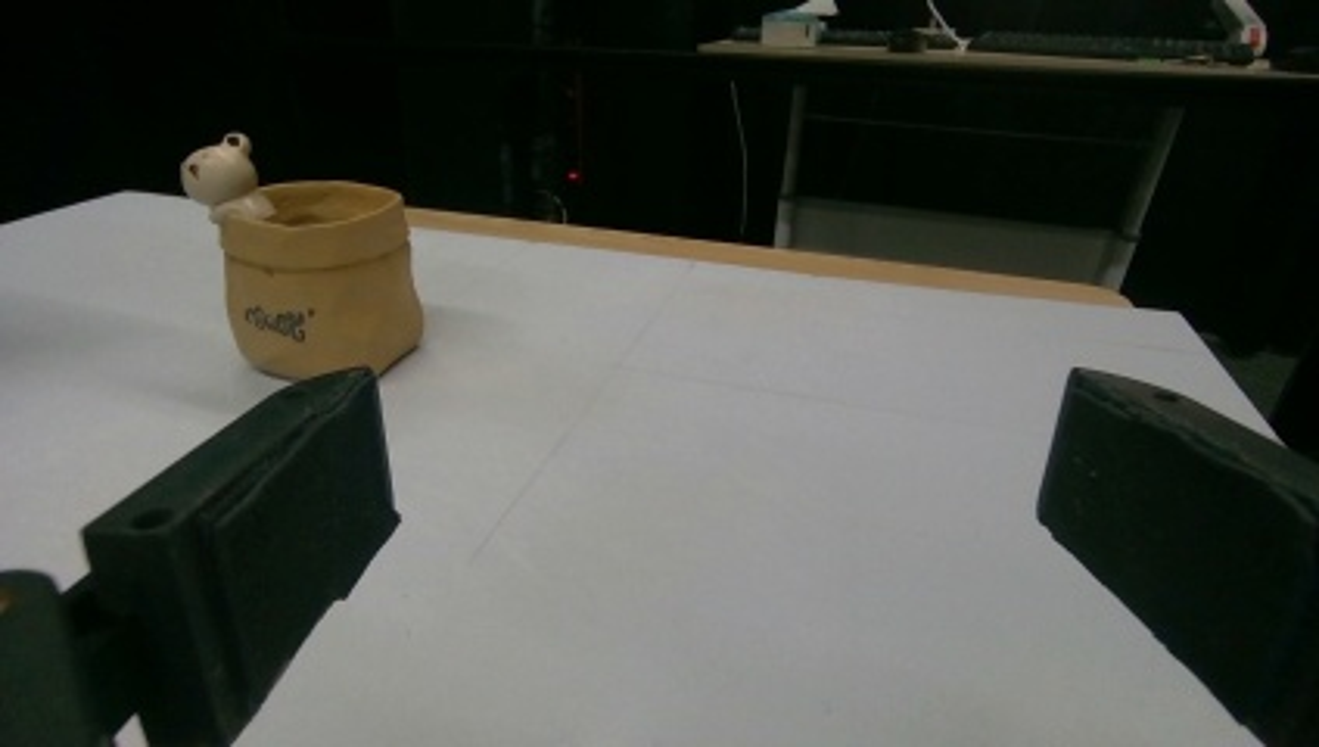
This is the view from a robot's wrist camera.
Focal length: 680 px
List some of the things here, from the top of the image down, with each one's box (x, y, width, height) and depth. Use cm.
- black keyboard: [731, 25, 227, 25], 137.0 cm
- black keyboard: [967, 31, 287, 34], 128.1 cm
- tan bear pot: [221, 181, 202, 199], 28.3 cm

